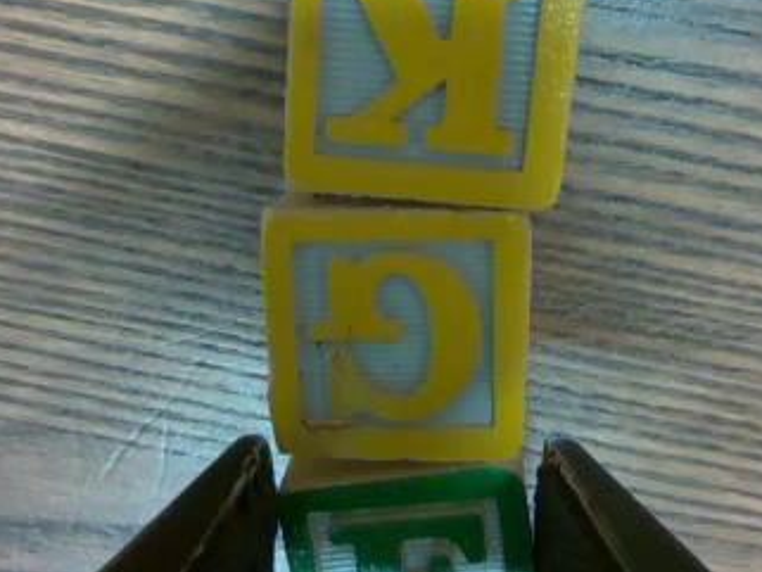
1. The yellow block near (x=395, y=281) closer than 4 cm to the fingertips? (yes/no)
yes
